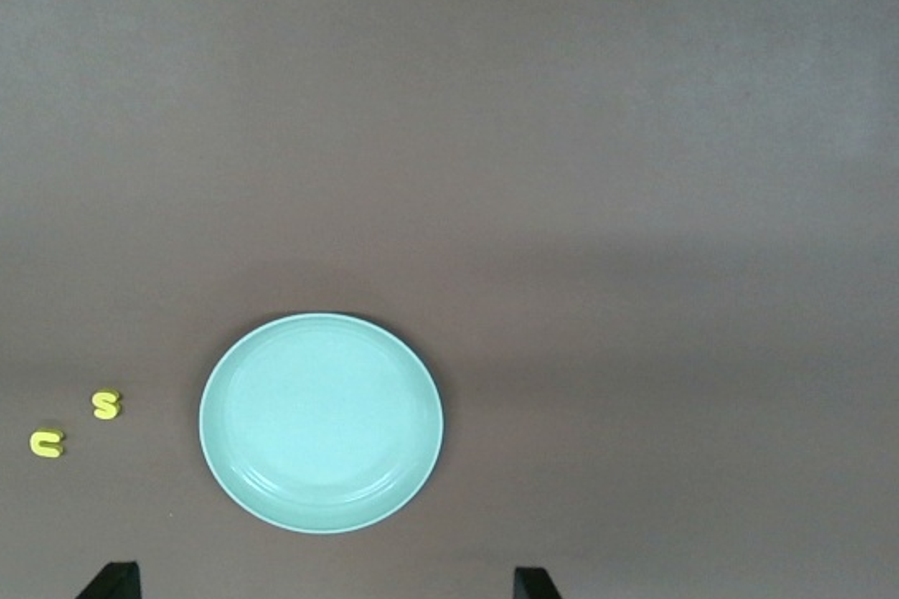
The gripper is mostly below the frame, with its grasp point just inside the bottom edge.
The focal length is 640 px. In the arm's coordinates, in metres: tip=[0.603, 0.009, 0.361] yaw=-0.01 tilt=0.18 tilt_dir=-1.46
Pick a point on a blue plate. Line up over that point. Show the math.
Blue plate: pixel (322, 419)
Spot straight below the gripper: (345, 291)
Gap right in the picture: about -0.023 m
Gap up in the picture: about -0.110 m
Picture right, in the arm's axes = (cos(yaw), sin(yaw)) = (cos(-0.01), sin(-0.01)) = (1.000, -0.010)
Picture up, in the arm's axes = (-sin(yaw), cos(yaw)) = (0.010, 1.000)
Move = gap right * picture right + gap up * picture up = -0.023 * (1.000, -0.010) + (-0.110) * (0.010, 1.000) = (-0.024, -0.110) m
Goal = tip + move = (0.603, 0.009) + (-0.024, -0.110) = (0.579, -0.101) m
Distance to move = sqrt((-0.024)^2 + (-0.110)^2) = 0.113 m
Lined up before moving (within 0.02 m)? 0.113 >= 0.02, so no
